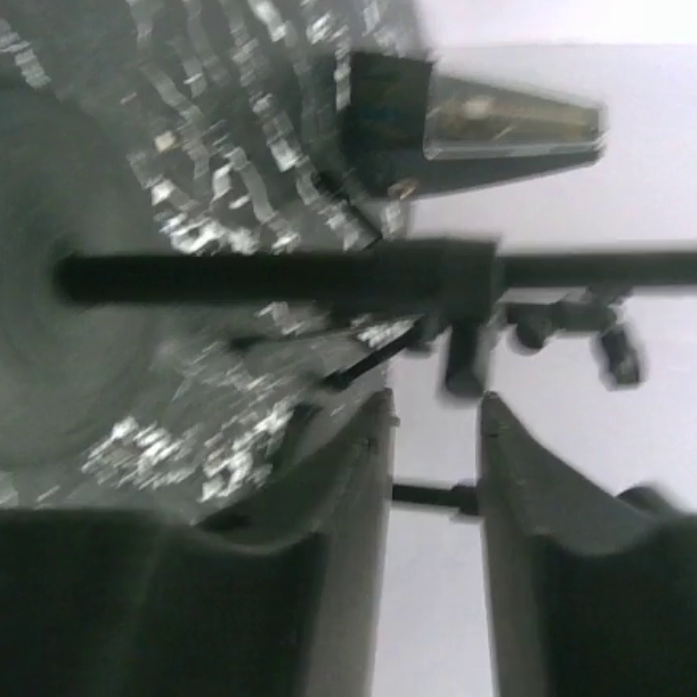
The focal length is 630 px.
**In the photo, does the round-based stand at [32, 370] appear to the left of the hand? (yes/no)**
Yes

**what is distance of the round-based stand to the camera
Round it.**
8in

